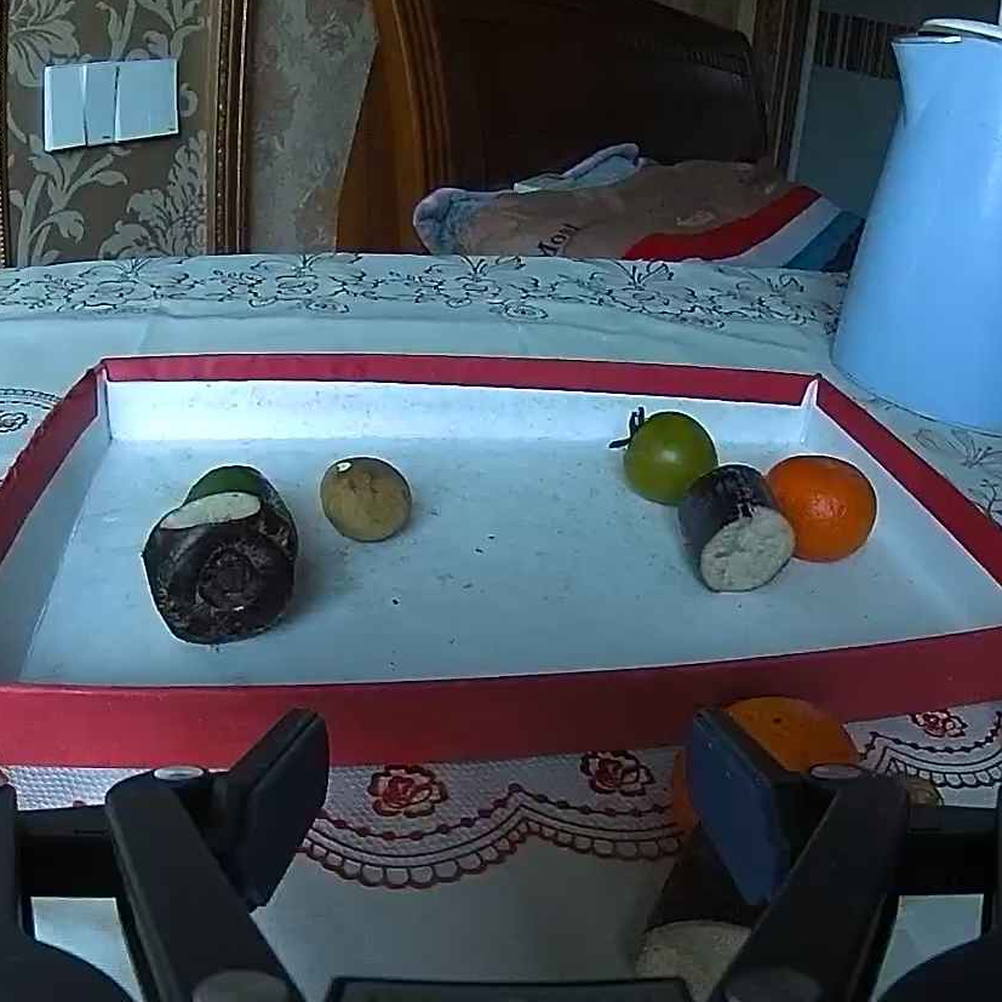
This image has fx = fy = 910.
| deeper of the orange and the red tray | orange |
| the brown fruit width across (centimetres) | 3.0 |
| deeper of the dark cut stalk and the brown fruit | brown fruit |
